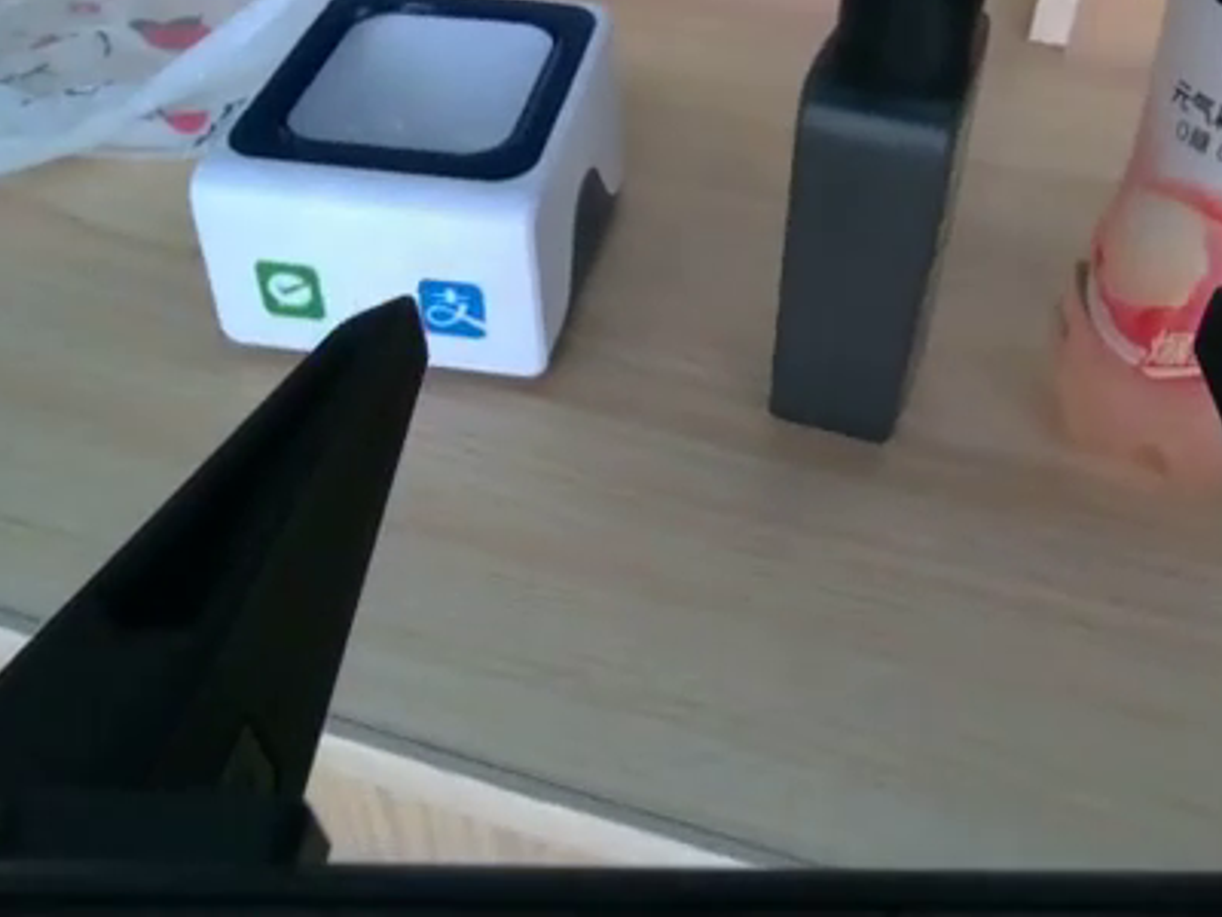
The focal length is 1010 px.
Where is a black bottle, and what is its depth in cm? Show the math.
Pixel: (893, 74)
Opposite edges: (797, 135), (960, 165)
Apparent size = √((960 - 797)² + (165 - 135)²) = 166 px
True size ≈ 3.5 cm
Distance = focal length · true size / apparent size = 1010 · 3.5 / 166 = 21.3 cm
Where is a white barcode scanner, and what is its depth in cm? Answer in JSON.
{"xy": [413, 172], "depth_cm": 26.1}
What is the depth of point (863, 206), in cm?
22.2
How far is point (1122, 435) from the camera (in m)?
0.267
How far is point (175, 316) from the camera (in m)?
0.315
